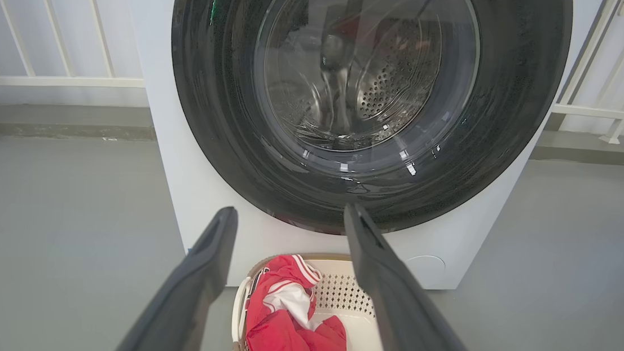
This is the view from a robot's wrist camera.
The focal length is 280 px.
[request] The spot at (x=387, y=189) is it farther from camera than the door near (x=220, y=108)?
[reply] Yes
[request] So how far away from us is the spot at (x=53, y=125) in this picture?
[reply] 1060 mm
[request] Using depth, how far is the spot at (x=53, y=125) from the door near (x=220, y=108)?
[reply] 1176 mm
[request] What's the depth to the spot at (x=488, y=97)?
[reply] 363 mm
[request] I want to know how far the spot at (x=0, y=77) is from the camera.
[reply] 1023 mm
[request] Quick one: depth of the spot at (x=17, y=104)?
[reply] 1147 mm
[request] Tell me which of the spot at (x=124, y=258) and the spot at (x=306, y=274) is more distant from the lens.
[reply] The spot at (x=124, y=258)
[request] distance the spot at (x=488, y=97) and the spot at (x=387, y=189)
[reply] 178 mm
